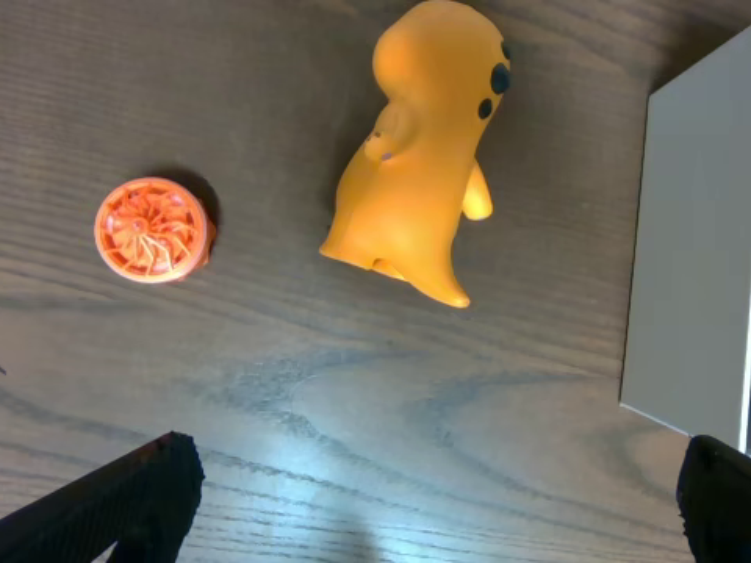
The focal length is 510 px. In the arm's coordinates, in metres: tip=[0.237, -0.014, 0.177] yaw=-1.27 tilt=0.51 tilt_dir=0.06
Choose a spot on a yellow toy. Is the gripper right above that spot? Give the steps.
Yellow toy: pixel (413, 179)
Going straight down, the gripper lands at: (385, 356)
Error right in the picture ≈ 0.007 m
Error up in the picture ≈ 0.084 m
Picture right, in the arm's axes = (cos(yaw), sin(yaw)) = (cos(-1.27), sin(-1.27)) = (0.296, -0.955)
Picture up, in the arm's axes = (-sin(yaw), cos(yaw)) = (0.955, 0.296)
Move = error right × picture right + error up × picture up = 0.007 × (0.296, -0.955) + 0.084 × (0.955, 0.296) = (0.082, 0.018) m
Goal = tip + move = (0.237, -0.014) + (0.082, 0.018) = (0.319, 0.004) m
Distance to move = √(0.082² + 0.018²) = 0.084 m
Lined up (within 0.02 m)? 0.084 ≥ 0.02, so no
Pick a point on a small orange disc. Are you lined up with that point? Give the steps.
Small orange disc: pixel (155, 232)
Going straight down, the gripper lands at: (385, 356)
Error right in the picture ≈ -0.115 m
Error up in the picture ≈ 0.063 m
Picture right, in the arm's axes = (cos(yaw), sin(yaw)) = (cos(-1.27), sin(-1.27)) = (0.296, -0.955)
Picture up, in the arm's axes = (-sin(yaw), cos(yaw)) = (0.955, 0.296)
Move = error right × picture right + error up × picture up = -0.115 × (0.296, -0.955) + 0.063 × (0.955, 0.296) = (0.026, 0.128) m
Goal = tip + move = (0.237, -0.014) + (0.026, 0.128) = (0.263, 0.114) m
Distance to move = √(0.026² + 0.128²) = 0.131 m
Lined up (within 0.02 m)? 0.131 ≥ 0.02, so no
